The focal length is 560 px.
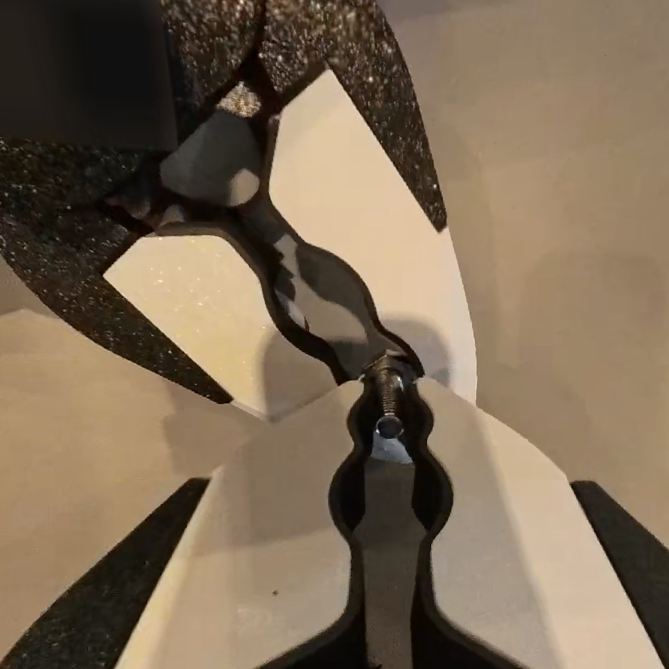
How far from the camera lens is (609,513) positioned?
7.9 centimetres

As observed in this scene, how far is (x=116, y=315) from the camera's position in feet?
0.448

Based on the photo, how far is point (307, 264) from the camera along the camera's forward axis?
0.209 m

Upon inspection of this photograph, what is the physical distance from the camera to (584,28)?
0.270 meters

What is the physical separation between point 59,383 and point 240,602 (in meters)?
0.138

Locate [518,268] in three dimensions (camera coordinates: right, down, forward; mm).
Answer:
(70, -22, 209)

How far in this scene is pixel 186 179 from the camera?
5.93 inches

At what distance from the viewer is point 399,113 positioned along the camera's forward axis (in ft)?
0.416

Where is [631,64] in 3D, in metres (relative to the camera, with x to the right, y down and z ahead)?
(0.133, -0.116, 0.260)

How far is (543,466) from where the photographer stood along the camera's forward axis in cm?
9.2

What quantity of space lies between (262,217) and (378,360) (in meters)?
0.088

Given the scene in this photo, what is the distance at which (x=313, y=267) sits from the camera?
209 mm

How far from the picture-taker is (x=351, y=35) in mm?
123

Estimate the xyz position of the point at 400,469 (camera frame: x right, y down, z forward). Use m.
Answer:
(0.022, 0.044, 0.172)
